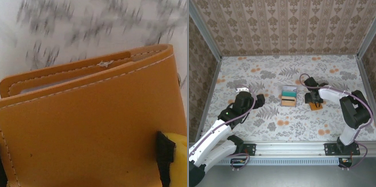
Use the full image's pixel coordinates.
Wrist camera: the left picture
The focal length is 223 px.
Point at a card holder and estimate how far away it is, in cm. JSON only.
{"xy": [89, 119], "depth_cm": 8.0}
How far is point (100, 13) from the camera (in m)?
0.095
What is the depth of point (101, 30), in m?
0.096
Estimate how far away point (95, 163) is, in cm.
8.2
